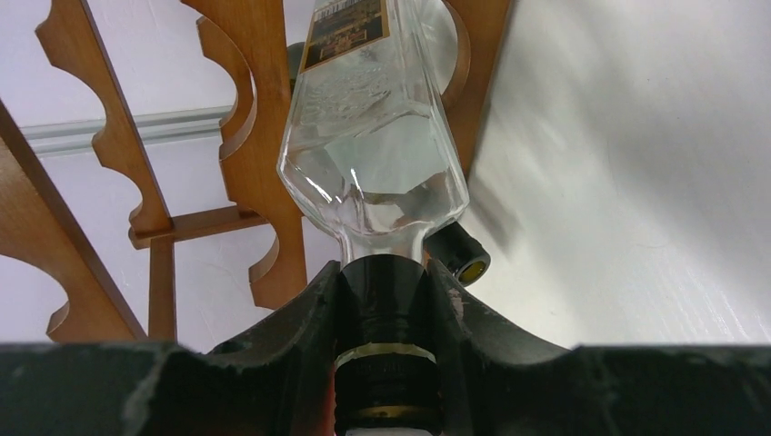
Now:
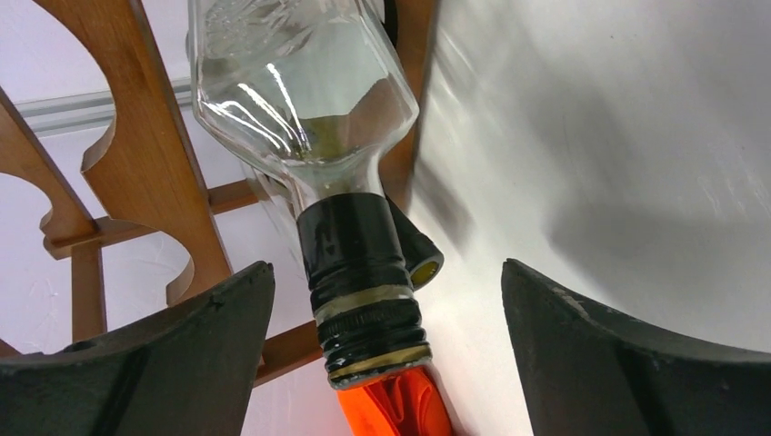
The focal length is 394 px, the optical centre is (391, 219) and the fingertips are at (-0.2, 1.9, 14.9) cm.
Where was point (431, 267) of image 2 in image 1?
[479, 267]
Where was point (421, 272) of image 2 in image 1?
[470, 270]
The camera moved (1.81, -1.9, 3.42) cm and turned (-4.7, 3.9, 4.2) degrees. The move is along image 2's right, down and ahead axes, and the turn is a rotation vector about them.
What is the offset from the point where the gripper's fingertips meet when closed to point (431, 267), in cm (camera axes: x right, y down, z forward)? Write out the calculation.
Match in image 1: (479, 267)
Lens distortion: small
Corrected for the turn = (479, 267) rotated by (4.7, -3.9, -4.2) degrees = (453, 229)
Parallax in y = 229 - 267 = -38 px
Pixels from centre = 229 - 219 = 10 px
Depth = (focal length · move down - pixels from centre · move ahead) / parallax = (394 · (-1.9) - 10 · 3.42) / (-38) = (-748.6 - 34.2) / (-38) = -782.8 / (-38) = 20.6 cm
Right of the camera = (x - centre x) · depth / focal length = (431 - 391) · 20.6 / 394 = 2.1 cm
Down from the camera = (y - centre y) · depth / focal length = (267 - 219) · 20.6 / 394 = 2.5 cm
From the fingertips = (right, down, depth) - fingertips = (2.1, 2.5, 20.6) - (-0.2, 1.9, 14.9) = (2.3, 0.6, 5.7) cm
Between the fingers? no
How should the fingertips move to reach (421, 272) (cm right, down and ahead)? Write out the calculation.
Match in image 1: (470, 270)
Lens distortion: small
Corrected for the turn = (470, 270) rotated by (4.7, -3.9, -4.2) degrees = (444, 232)
Parallax in y = 232 - 272 = -40 px
Pixels from centre = 232 - 219 = 13 px
Depth = (focal length · move down - pixels from centre · move ahead) / parallax = (394 · (-1.9) - 13 · 3.42) / (-40) = (-748.6 - 44.46) / (-40) = -793.06 / (-40) = 19.8 cm
Right of the camera = (x - centre x) · depth / focal length = (421 - 391) · 19.8 / 394 = 1.5 cm
Down from the camera = (y - centre y) · depth / focal length = (272 - 219) · 19.8 / 394 = 2.7 cm
From the fingertips = (right, down, depth) - fingertips = (1.5, 2.7, 19.8) - (-0.2, 1.9, 14.9) = (1.7, 0.8, 4.9) cm
Between the fingers? no
